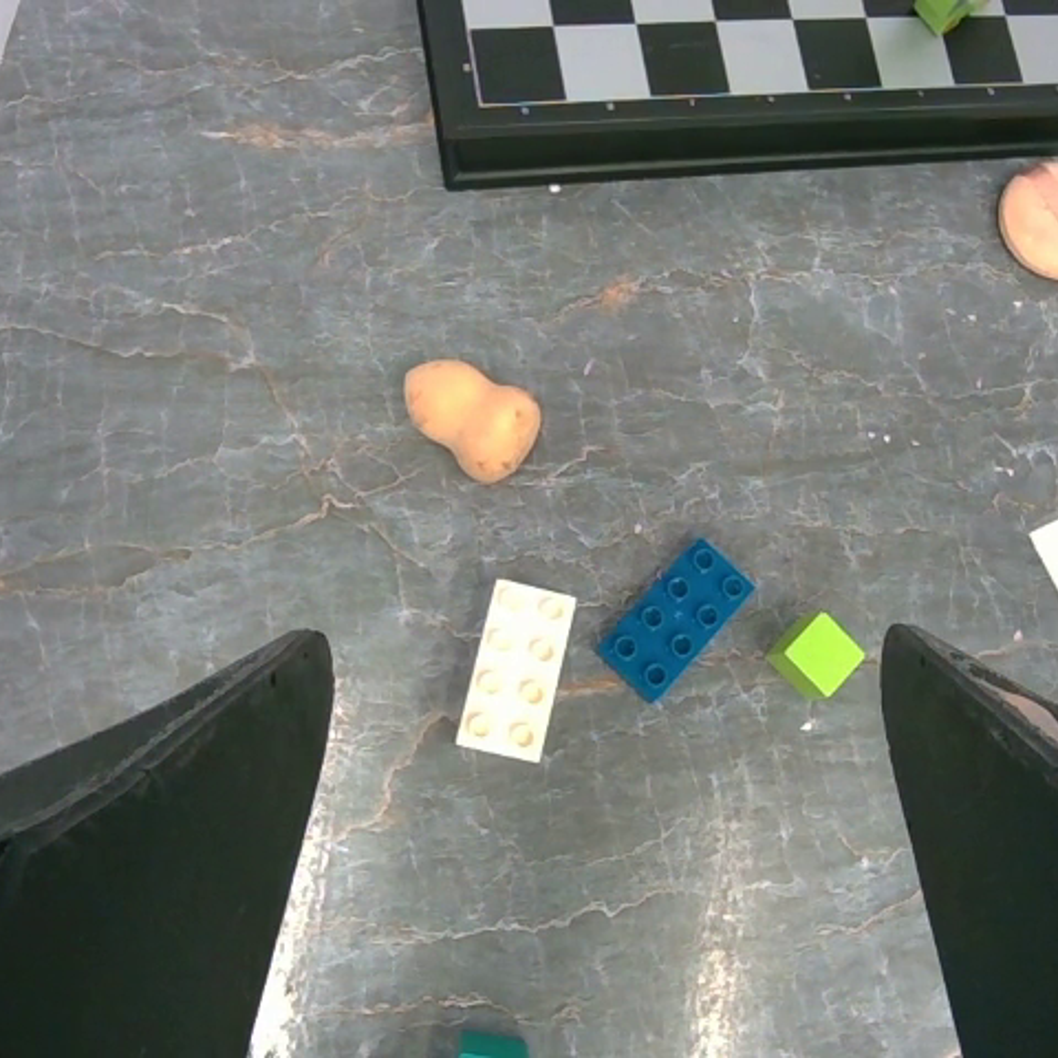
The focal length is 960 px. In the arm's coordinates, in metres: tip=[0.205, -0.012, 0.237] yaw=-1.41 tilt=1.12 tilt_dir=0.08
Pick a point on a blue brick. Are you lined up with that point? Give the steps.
Blue brick: at (699, 594)
Spot straight below the gripper: (513, 712)
Error right in the image ≈ 0.075 m
Error up in the image ≈ 0.048 m
Image right, in the arm's axes = (cos(yaw), sin(yaw)) = (cos(-1.41), sin(-1.41)) = (0.160, -0.987)
Image up, in the arm's axes = (-sin(yaw), cos(yaw)) = (0.987, 0.160)
Move = error right × image right + error up × image up = 0.075 × (0.160, -0.987) + 0.048 × (0.987, 0.160) = (0.059, -0.066) m
New position = tip + move = (0.205, -0.012) + (0.059, -0.066) = (0.264, -0.078) m
Length of the move = √(0.059² + (-0.066)²) = 0.089 m
Lined up (within 0.02 m)? 0.089 ≥ 0.02, so no
